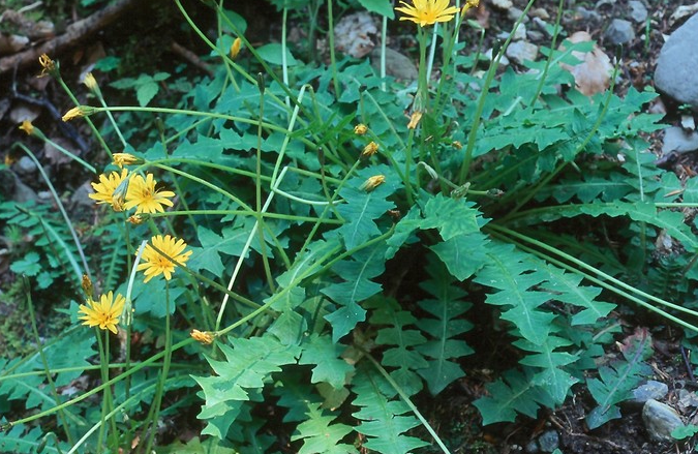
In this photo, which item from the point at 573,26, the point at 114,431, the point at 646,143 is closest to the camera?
the point at 114,431

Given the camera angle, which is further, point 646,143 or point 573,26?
point 573,26

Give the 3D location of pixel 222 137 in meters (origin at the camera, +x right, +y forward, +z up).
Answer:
(-0.44, 2.69, 0.32)

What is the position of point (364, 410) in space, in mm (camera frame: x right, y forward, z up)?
(47, 2305, -551)

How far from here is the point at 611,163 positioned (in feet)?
8.98

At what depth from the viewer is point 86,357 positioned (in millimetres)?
2697

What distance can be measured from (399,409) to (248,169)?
1.04 metres

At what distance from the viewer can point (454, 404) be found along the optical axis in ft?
8.16

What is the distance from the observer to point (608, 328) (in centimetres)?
250

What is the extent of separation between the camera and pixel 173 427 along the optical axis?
2622 mm

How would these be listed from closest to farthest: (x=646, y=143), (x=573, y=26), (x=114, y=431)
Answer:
(x=114, y=431), (x=646, y=143), (x=573, y=26)

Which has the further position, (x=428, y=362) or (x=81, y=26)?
(x=81, y=26)

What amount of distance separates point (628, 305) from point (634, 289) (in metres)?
0.31

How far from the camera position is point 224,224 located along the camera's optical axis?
285cm

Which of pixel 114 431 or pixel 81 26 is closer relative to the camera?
pixel 114 431

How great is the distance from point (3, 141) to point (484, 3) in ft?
7.69

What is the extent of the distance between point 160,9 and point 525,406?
95.8 inches

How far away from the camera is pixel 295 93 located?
9.84 ft

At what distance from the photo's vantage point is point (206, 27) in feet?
11.7

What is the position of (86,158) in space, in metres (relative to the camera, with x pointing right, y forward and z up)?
(-1.19, 3.47, 0.31)

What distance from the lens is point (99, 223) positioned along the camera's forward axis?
330 centimetres

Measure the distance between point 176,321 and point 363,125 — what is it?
1.10 meters

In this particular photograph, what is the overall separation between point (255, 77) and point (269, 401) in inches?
54.4
